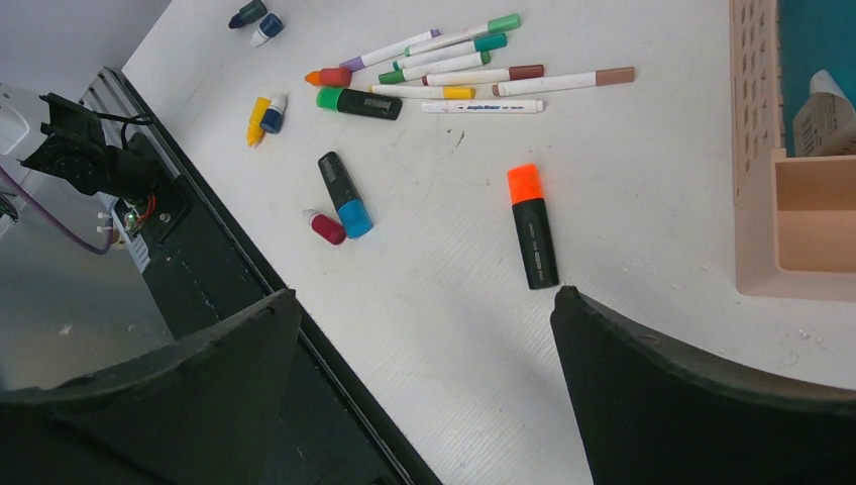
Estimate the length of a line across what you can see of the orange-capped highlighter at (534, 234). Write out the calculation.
True span ≈ 10.6 cm
Opposite edges: (521, 165), (544, 287)
Span in the image = √((544 − 521)² + (287 − 165)²) = 124 px
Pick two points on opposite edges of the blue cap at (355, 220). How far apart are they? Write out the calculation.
True span ≈ 3.6 cm
Opposite edges: (346, 203), (362, 234)
Span in the image = √((362 − 346)² + (234 − 203)²) = 35 px
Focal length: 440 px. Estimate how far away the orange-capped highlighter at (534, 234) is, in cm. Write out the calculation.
Distance = focal length × true span / span in the image = 440 × 10.6 / 124 = 37.6 cm
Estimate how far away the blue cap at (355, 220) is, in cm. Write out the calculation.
Distance = focal length × true span / span in the image = 440 × 3.6 / 35 = 45.3 cm
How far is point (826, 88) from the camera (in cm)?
23.3
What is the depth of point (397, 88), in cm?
45.9
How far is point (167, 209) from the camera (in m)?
0.577
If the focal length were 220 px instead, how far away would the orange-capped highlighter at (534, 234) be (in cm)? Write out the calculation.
Distance = focal length × true span / span in the image = 220 × 10.6 / 124 = 18.8 cm
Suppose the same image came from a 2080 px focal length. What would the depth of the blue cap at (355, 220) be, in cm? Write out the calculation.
Distance = focal length × true span / span in the image = 2080 × 3.6 / 35 = 213.9 cm
